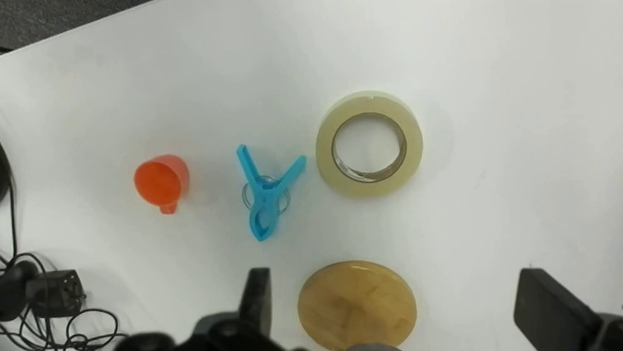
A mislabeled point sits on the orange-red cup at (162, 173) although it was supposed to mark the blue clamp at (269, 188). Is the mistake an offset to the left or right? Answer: left
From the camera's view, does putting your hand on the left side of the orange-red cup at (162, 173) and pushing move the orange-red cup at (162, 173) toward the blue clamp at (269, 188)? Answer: yes
